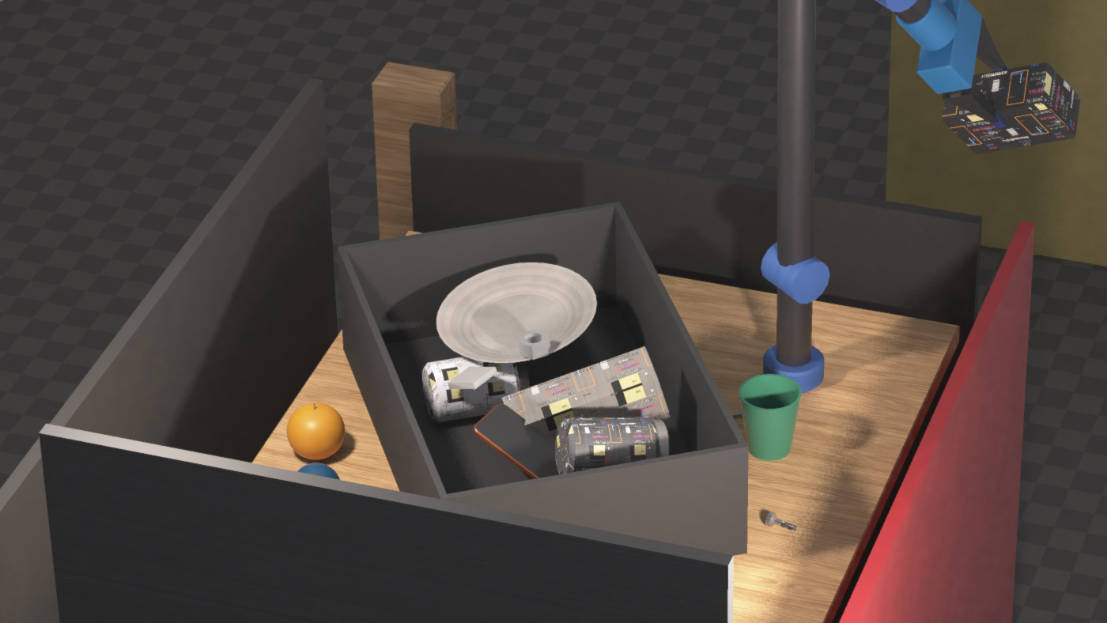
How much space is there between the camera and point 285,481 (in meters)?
4.662

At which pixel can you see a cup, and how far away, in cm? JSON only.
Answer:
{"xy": [769, 414], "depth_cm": 534.8}

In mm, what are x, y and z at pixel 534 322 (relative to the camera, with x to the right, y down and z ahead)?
(-26, 14, 5511)

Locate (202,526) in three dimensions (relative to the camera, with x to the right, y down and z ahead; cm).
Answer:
(-41.0, 25.0, 474.3)

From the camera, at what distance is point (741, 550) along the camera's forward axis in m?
5.233

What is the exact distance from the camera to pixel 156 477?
4.725m

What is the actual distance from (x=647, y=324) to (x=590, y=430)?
0.376 meters

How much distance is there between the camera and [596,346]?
18.462ft

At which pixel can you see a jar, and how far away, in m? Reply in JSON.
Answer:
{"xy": [470, 399], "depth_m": 5.443}

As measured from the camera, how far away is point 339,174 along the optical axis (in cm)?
745.1

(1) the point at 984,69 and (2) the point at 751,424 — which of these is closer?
(2) the point at 751,424

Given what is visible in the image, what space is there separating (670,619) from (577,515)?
0.563 m

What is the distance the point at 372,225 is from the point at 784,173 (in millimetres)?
2051

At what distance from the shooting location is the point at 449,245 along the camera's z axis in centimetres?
557.9

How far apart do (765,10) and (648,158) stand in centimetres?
58.7

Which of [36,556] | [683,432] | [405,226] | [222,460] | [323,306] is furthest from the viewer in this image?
[405,226]

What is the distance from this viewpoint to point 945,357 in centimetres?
559.8

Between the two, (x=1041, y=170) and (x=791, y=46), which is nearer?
(x=791, y=46)

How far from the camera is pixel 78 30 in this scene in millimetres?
7903
